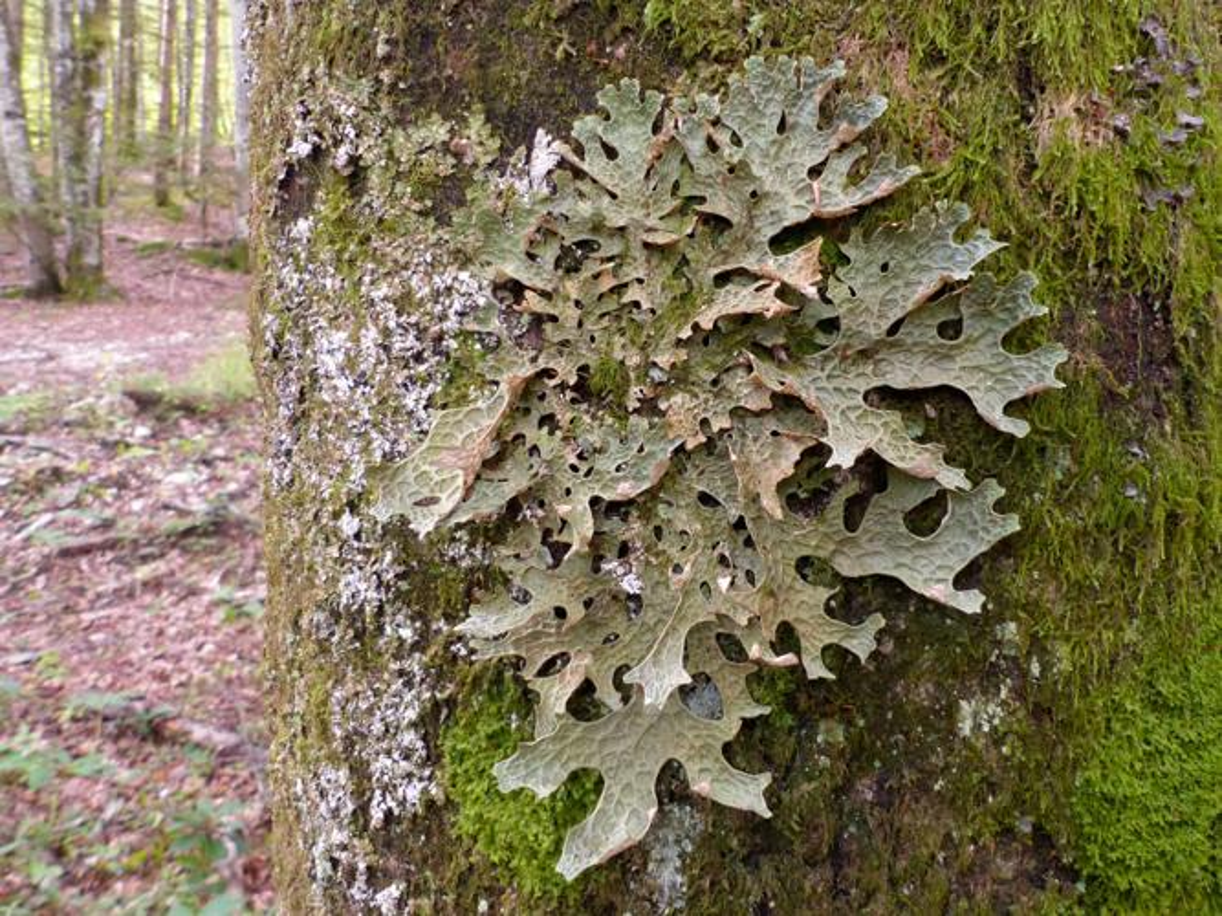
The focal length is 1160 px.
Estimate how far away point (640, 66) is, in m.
0.378
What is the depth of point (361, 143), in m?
0.399
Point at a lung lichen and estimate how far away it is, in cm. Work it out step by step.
Position in the image: (708, 425)
Endpoints: (559, 865), (829, 68)
Span in the image = √((829 - 559)² + (865 - 68)²) = 841 px
Real span ≈ 26.0 cm
Depth = focal length × real span / span in the image = 1160 × 26.0 / 841 = 35.9 cm
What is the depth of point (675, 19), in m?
0.373
